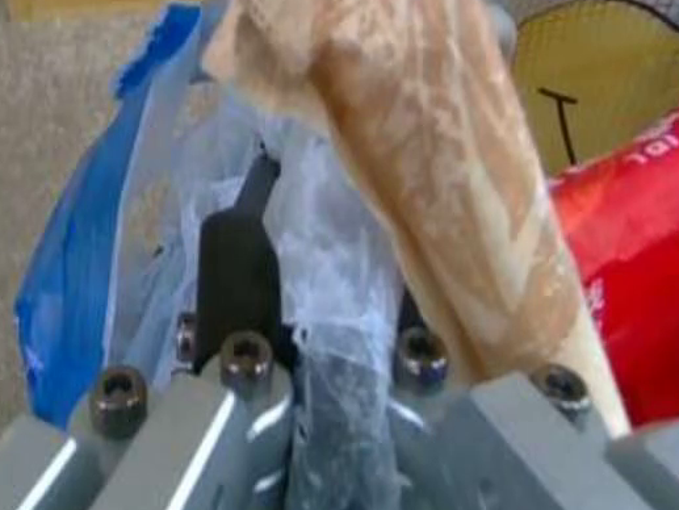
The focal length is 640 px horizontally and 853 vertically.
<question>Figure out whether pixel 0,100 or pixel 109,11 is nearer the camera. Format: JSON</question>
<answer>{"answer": "pixel 0,100"}</answer>
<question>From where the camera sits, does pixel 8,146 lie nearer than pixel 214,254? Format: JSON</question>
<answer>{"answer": false}</answer>
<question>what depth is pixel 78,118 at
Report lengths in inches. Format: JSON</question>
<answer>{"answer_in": 19.3}</answer>
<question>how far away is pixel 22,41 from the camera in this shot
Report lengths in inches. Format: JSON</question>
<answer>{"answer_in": 19.2}</answer>
